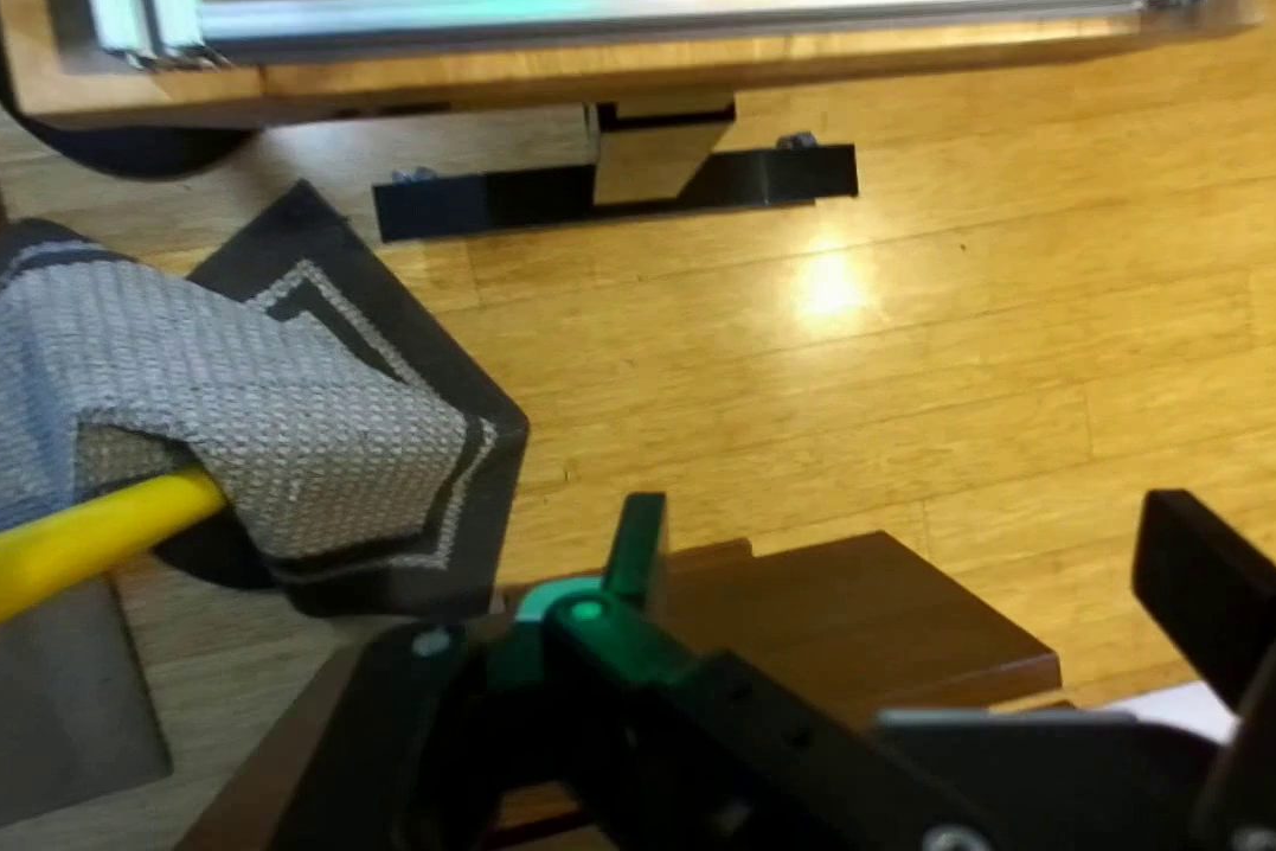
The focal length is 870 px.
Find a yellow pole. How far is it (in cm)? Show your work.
Pixel: (93, 537)
Endpoints: (71, 508), (103, 573)
Apparent size = √((103 − 71)² + (573 − 508)²) = 72 px
Physical size ≈ 6.2 cm
Depth = focal length × physical size ÷ apparent size = 870 × 6.2 ÷ 72 = 74.9 cm
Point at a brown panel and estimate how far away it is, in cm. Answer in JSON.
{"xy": [841, 626], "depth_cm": 42.3}
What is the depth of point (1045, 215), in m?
1.373
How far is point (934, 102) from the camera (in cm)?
131.6
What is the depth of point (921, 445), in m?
1.398
